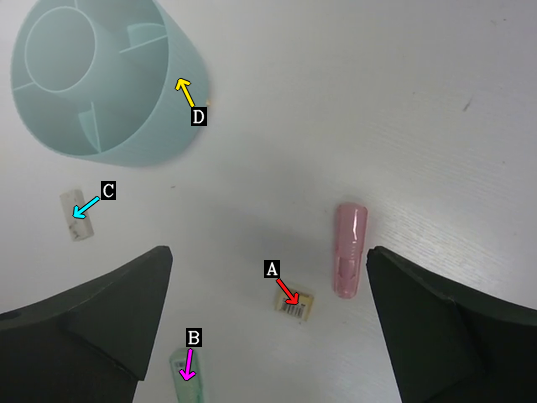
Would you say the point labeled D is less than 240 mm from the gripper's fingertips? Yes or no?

yes

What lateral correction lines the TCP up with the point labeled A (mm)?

right: 23 mm

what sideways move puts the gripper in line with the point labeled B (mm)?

left: 84 mm

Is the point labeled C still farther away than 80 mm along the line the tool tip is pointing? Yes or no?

yes

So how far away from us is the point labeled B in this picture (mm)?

roughly 325 mm

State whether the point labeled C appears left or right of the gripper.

left

